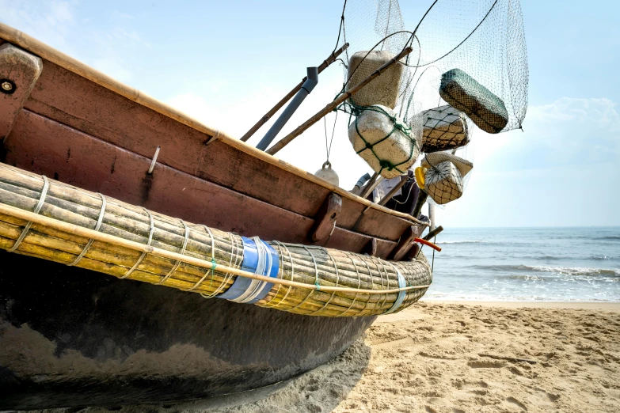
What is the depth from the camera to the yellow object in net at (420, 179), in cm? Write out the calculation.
Edges: (422, 166), (420, 188)
Physical size parallel to the image plane ≈ 27.1 cm
Size in pixels = √((422 − 420)² + (188 − 166)²) = 22 px
Focal length ≈ 360 px
Depth = focal length × physical size / size in pixels = 360 × 27.1 / 22 = 443.5 cm
